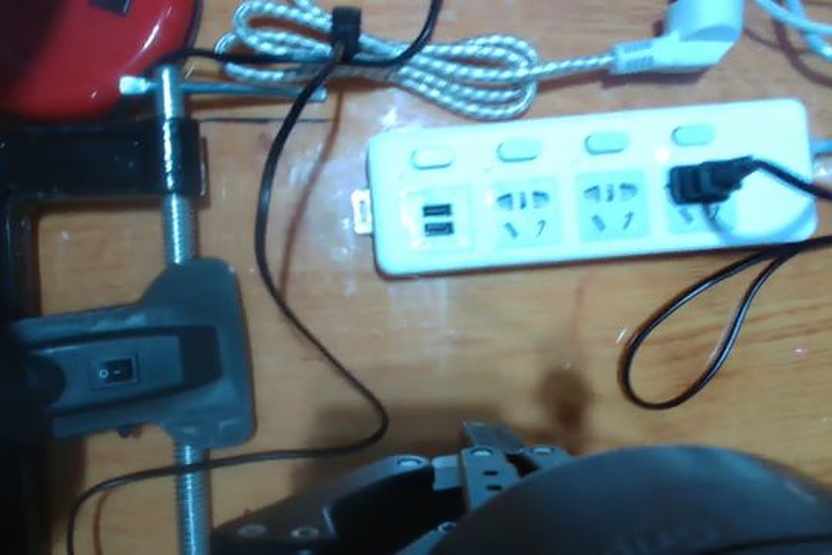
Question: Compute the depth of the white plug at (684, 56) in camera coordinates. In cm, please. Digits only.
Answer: 34.4

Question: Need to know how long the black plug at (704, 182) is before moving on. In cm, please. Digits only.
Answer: 3.3

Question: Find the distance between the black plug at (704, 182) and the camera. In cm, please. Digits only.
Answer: 31.7

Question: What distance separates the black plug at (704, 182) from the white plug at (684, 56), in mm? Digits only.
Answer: 71

